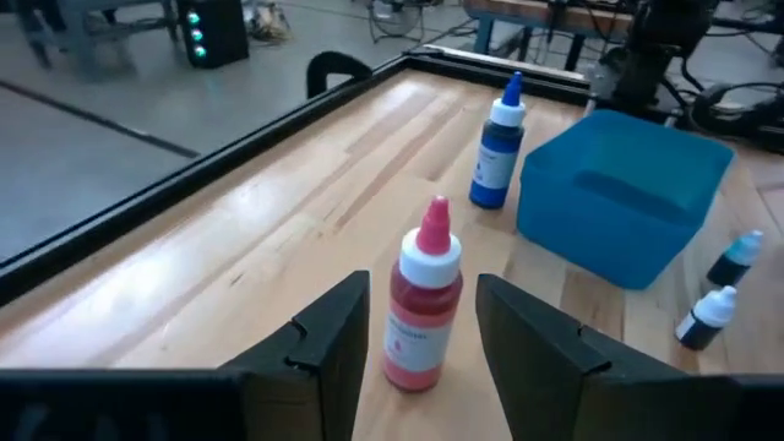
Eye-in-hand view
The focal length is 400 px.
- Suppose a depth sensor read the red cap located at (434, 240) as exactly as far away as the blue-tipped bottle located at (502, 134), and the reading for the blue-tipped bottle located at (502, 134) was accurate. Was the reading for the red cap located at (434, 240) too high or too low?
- too high
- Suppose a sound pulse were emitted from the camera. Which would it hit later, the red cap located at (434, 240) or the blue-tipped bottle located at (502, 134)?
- the blue-tipped bottle
